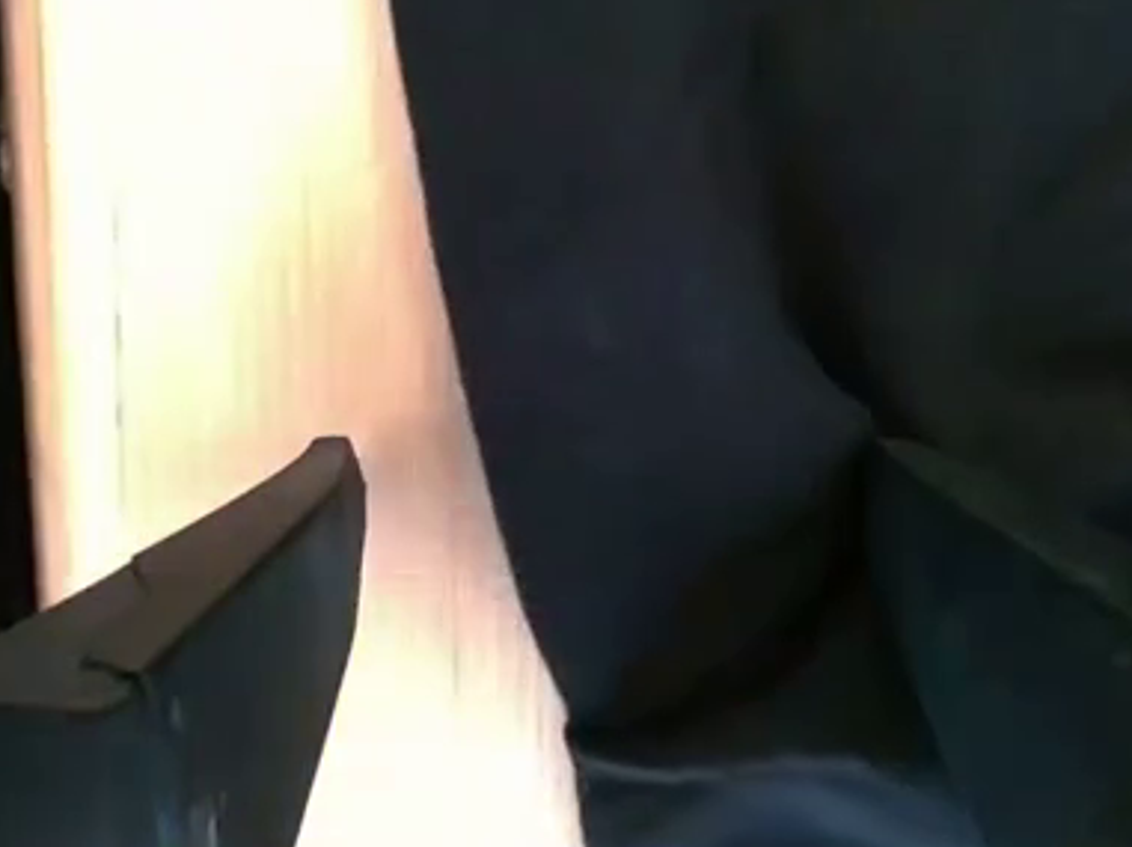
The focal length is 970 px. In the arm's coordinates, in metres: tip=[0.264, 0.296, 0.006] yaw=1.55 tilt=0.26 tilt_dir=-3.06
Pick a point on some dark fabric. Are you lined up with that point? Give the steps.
Dark fabric: at (949, 93)
Going straight down, the gripper lands at: (633, 494)
Offset right in the image ≈ 0.033 m
Offset up in the image ≈ 0.044 m
Image right, in the arm's axes = (cos(yaw), sin(yaw)) = (cos(1.55), sin(1.55)) = (0.021, 1.000)
Image up, in the arm's axes = (-sin(yaw), cos(yaw)) = (-1.000, 0.021)
Move = offset right × image right + offset up × image up = 0.033 × (0.021, 1.000) + 0.044 × (-1.000, 0.021) = (-0.043, 0.034) m
New position = tip + move = (0.264, 0.296) + (-0.043, 0.034) = (0.221, 0.330) m
Distance to move = √((-0.043)² + 0.034²) = 0.055 m
Lined up (within 0.02 m)? 0.055 ≥ 0.02, so no
